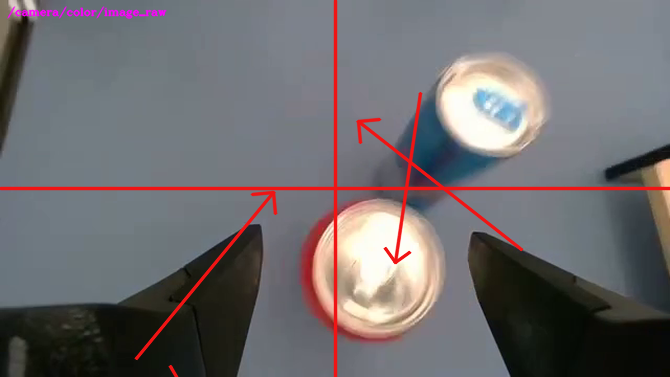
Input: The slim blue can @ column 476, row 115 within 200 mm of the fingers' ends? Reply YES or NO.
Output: YES.
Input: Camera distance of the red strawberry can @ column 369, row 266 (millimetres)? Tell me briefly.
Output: Roughly 145 mm.
